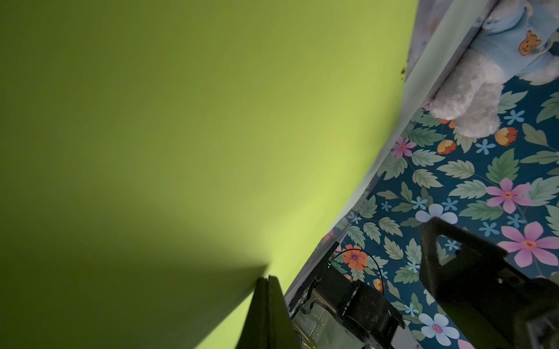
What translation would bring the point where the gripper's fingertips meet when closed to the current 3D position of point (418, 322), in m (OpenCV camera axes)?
(0.452, 0.369, 0.496)

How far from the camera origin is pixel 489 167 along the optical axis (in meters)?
0.479

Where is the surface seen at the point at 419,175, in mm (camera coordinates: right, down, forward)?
(432, -1, 564)

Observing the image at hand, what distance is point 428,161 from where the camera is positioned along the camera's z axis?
54.9 centimetres

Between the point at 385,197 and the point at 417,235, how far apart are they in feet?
0.430

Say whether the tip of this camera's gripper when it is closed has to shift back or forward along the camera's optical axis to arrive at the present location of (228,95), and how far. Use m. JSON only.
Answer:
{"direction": "back", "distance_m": 0.053}

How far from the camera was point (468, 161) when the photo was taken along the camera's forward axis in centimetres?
50.1

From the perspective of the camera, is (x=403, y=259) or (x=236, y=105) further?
(x=403, y=259)

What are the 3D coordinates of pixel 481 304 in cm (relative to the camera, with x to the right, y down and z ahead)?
(16.7, 9.5, 15.4)

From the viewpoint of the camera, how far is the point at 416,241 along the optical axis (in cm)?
58.1

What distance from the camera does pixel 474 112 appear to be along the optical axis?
16.09 inches

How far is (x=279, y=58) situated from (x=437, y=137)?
67.3 cm

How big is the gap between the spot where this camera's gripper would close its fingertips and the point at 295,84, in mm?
86

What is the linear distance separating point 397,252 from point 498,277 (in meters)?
0.529

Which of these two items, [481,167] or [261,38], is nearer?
[261,38]

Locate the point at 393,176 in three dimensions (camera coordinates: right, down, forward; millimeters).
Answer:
(379, 3, 601)

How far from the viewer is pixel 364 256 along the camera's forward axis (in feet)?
2.171

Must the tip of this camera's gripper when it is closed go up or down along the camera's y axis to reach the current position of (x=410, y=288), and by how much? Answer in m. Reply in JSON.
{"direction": "down", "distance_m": 0.273}

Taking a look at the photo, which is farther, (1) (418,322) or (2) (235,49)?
(1) (418,322)

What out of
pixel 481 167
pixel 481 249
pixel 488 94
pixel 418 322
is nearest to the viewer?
pixel 481 249

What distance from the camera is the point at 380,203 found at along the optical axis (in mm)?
628

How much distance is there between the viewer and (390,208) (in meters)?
0.613

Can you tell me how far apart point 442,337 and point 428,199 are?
14.71 inches

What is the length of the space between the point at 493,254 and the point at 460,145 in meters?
0.499

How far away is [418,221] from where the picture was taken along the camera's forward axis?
57.5 cm

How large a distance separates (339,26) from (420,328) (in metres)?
0.843

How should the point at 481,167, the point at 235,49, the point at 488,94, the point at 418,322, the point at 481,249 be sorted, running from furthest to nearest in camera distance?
the point at 418,322, the point at 481,167, the point at 488,94, the point at 481,249, the point at 235,49
